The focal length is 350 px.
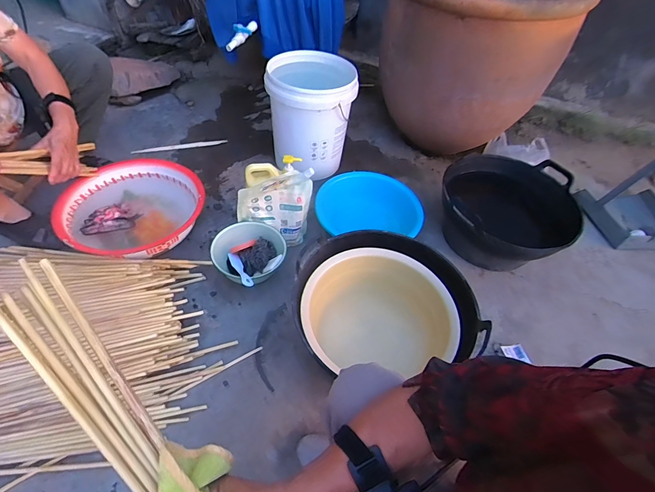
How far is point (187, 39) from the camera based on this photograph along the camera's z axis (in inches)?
64.58

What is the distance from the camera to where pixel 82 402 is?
1.106 ft

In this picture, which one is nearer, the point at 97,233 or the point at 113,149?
the point at 97,233

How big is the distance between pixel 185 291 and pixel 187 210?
0.28 meters

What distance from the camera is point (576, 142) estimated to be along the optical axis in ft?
4.30

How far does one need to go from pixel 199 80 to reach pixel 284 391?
146.8 centimetres

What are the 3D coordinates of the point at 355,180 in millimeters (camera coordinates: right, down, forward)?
(93, -219, 1164)

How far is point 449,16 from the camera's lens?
913 mm

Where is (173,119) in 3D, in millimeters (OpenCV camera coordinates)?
(-625, -514, 1411)

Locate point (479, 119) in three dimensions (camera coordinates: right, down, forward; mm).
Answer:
(492, -408, 1124)

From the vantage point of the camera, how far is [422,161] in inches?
52.13

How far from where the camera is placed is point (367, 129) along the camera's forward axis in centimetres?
141.6

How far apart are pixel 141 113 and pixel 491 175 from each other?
1.34m

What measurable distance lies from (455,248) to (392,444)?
776mm

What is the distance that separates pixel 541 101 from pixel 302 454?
1.53 metres

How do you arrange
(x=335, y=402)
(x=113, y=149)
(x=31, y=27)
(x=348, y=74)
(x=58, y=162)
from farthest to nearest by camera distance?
1. (x=31, y=27)
2. (x=113, y=149)
3. (x=348, y=74)
4. (x=58, y=162)
5. (x=335, y=402)

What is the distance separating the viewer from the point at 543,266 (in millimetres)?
1015

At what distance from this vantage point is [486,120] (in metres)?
1.13

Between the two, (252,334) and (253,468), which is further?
(252,334)

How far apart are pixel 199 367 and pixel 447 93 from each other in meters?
1.03

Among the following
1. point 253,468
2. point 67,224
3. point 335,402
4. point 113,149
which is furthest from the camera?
point 113,149

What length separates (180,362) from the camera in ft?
2.62

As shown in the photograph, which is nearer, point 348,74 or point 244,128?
point 348,74
